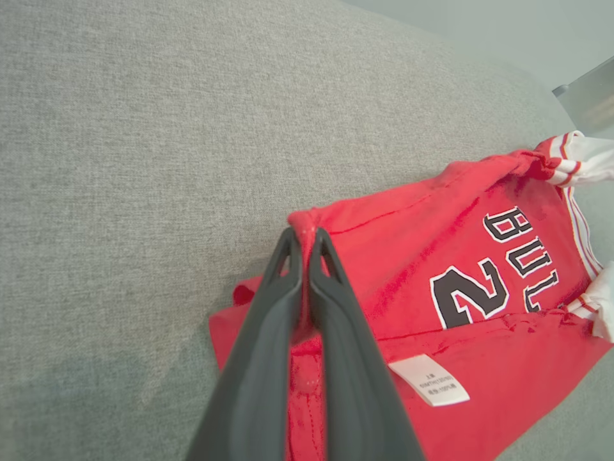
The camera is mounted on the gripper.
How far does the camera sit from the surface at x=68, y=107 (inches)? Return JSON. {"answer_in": 5.8}
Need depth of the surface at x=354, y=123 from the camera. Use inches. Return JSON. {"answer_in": 9.4}
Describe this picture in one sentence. A gripper pinches part of a red sports jersey with black and white lettering, which lies on a grey fabric surface.
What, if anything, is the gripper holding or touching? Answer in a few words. Red jersey fabric
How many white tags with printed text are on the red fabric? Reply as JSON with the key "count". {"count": 1}
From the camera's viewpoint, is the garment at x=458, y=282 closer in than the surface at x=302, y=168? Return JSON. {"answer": false}
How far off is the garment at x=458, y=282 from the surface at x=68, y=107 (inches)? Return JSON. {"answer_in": 10.4}
